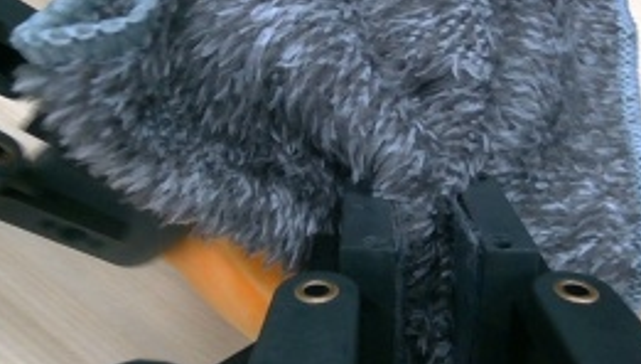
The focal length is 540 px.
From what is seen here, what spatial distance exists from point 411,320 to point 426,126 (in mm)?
36

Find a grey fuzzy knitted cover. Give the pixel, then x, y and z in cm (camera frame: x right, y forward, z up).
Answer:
(379,62), at (1.2, 10.7, 2.4)

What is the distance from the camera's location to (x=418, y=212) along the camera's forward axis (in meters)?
0.094

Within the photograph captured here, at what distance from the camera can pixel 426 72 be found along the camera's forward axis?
4.18 inches

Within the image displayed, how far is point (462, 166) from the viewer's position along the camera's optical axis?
0.324ft

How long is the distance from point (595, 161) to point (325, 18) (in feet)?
0.271

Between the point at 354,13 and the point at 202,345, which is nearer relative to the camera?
the point at 354,13

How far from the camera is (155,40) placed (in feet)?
0.305

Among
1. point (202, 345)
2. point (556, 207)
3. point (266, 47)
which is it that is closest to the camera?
point (266, 47)

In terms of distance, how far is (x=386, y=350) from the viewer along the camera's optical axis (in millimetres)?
79

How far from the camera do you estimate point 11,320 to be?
0.185 meters

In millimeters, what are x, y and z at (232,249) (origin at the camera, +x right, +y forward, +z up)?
(-17, 107, -13)

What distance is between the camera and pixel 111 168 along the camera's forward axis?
3.60 inches

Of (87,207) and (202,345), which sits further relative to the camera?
(202,345)

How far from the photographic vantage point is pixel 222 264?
0.111m

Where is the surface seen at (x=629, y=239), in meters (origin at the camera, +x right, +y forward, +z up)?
(0.072, 0.119, -0.014)

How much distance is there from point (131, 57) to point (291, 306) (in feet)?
0.166
